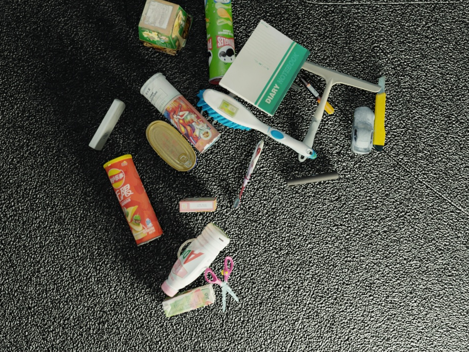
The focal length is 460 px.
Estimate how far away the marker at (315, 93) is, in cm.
117.0
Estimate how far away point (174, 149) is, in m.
1.113
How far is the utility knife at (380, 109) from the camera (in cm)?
117.1
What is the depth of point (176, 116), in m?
1.095
